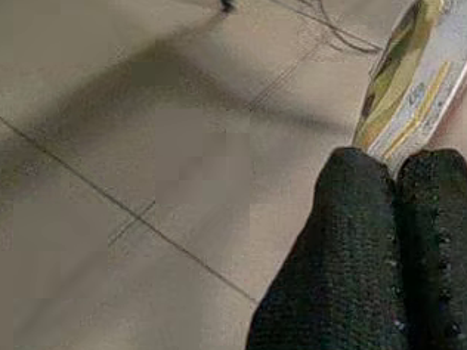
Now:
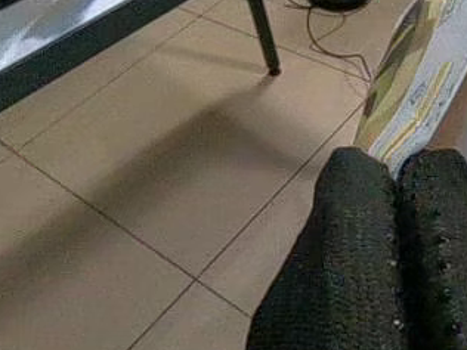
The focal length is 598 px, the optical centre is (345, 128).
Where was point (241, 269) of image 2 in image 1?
[185, 208]
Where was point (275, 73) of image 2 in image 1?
[228, 9]
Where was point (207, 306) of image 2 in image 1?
[148, 244]
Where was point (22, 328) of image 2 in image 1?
out of view
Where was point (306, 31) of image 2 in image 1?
out of view
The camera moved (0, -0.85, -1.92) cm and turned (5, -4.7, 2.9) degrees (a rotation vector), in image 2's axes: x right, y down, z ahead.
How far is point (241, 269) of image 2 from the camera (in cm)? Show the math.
In image 1: (185, 208)
Lens distortion: small
Corrected for the turn = (185, 208) rotated by (-5, 4.7, -2.9) degrees = (240, 267)
Shift in y = 267 − 269 = -2 px, too small to triangulate
Estimated depth ≈ 96.1 cm
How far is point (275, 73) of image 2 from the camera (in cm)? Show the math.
In image 1: (228, 9)
Lens distortion: small
Corrected for the turn = (228, 9) rotated by (-5, 4.7, -2.9) degrees = (275, 68)
Shift in y = 68 − 73 = -5 px, too small to triangulate
Estimated depth ≈ 127.2 cm
